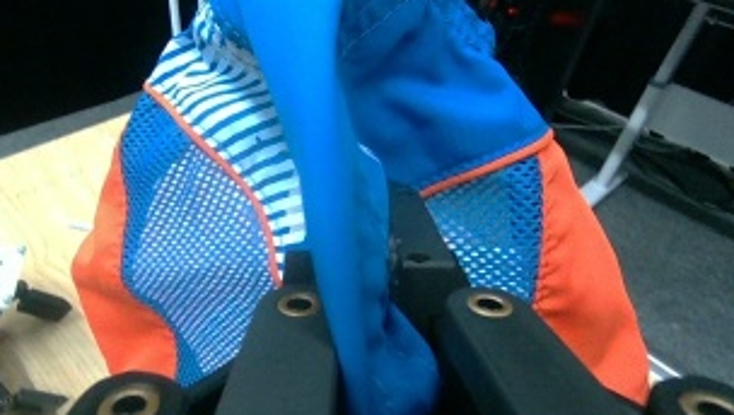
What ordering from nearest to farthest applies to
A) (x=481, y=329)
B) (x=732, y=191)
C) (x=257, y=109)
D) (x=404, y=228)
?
(x=481, y=329) → (x=404, y=228) → (x=257, y=109) → (x=732, y=191)

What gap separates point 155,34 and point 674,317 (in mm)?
1722

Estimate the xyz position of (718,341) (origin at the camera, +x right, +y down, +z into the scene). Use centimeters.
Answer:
(83.4, 32.0, 135.0)

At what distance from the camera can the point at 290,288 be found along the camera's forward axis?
8.0 centimetres

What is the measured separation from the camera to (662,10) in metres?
1.81

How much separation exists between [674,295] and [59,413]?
1472 mm

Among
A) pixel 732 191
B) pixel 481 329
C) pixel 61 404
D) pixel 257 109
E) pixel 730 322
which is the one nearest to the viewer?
pixel 481 329

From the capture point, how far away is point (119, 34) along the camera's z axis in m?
1.59

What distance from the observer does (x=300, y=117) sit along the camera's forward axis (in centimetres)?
7.5

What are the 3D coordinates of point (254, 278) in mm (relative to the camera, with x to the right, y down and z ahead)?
(-26, 16, 117)

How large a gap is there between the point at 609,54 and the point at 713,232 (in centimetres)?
72.9

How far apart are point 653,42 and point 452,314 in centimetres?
212.6

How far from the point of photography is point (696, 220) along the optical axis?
169.8cm

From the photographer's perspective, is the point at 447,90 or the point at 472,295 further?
the point at 447,90

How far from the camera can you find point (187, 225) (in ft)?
0.41

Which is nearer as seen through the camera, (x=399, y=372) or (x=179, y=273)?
(x=399, y=372)

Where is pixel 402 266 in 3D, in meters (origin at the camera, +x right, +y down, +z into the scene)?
(0.005, 0.009, 0.085)

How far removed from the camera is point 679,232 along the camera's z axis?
5.380 feet

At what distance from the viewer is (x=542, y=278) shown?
13.5cm

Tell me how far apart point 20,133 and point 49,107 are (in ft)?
0.40

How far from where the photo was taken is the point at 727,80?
163.0 centimetres

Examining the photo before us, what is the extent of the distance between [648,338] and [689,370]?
98 mm

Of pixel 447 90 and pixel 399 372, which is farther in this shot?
pixel 447 90
